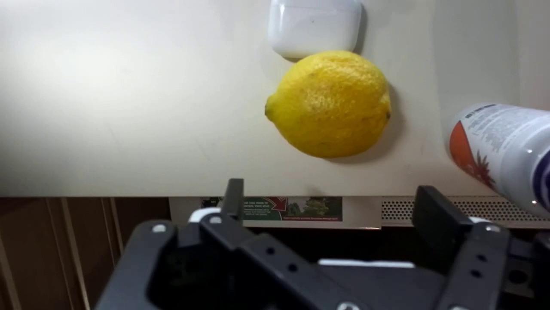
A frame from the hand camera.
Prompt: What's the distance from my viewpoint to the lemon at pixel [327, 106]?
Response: 0.176 metres.

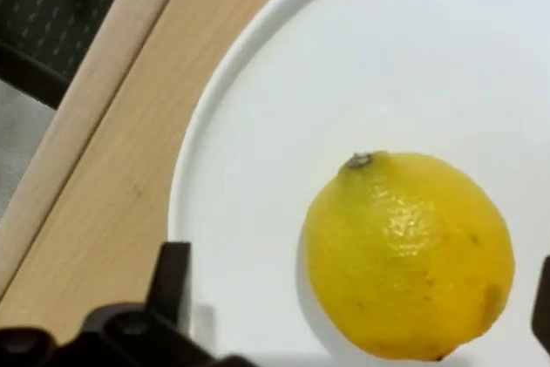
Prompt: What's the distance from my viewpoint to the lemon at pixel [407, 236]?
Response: 0.192 metres.

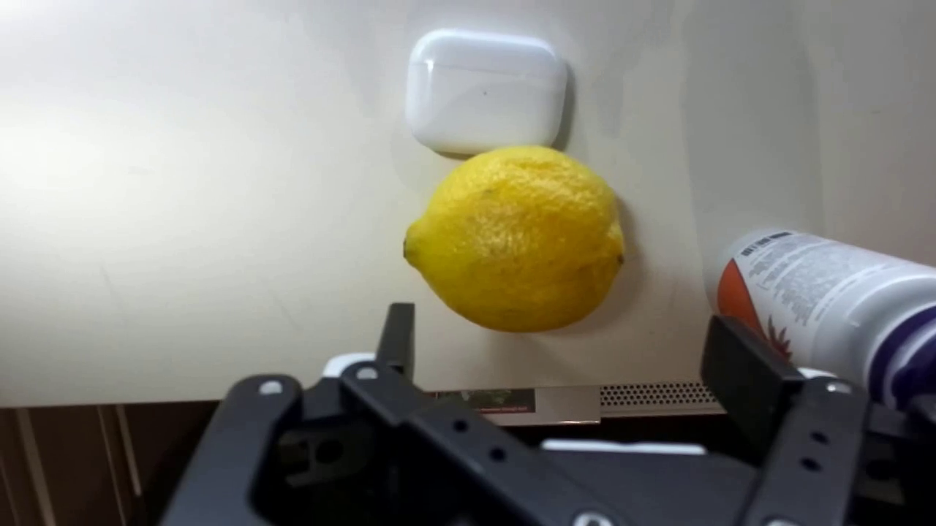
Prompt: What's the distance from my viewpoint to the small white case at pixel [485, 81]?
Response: 0.199 metres.

